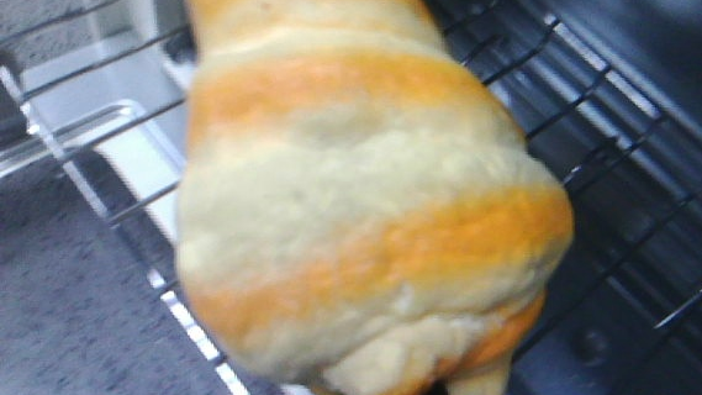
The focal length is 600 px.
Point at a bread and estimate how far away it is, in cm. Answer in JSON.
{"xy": [374, 230], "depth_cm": 8.9}
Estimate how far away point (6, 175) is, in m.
0.238
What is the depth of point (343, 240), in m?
0.090
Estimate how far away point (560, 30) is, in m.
0.279
